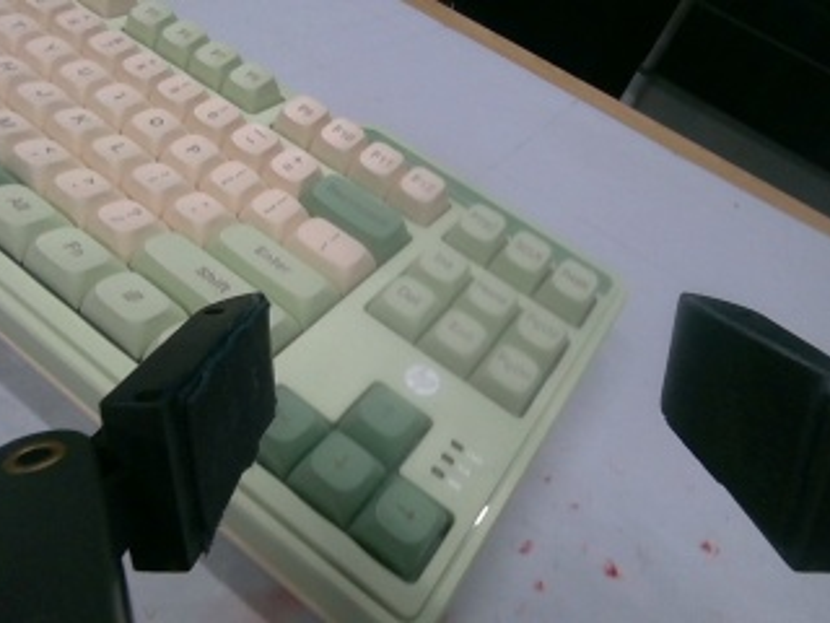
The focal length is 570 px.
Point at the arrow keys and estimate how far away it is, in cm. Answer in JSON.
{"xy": [359, 465], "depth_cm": 13.5}
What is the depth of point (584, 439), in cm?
20.1
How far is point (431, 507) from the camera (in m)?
0.135
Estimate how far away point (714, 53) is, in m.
1.427
